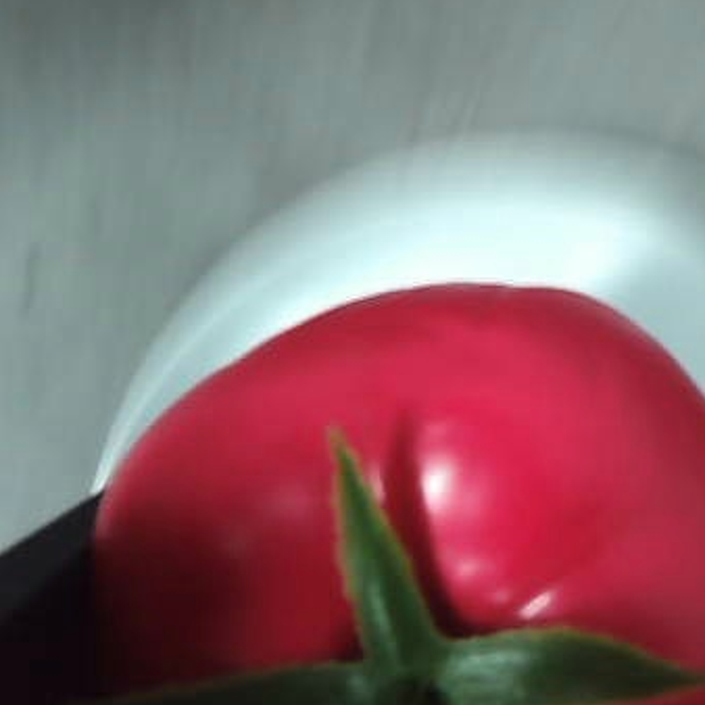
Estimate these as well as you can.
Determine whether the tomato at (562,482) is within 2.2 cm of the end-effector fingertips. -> No.
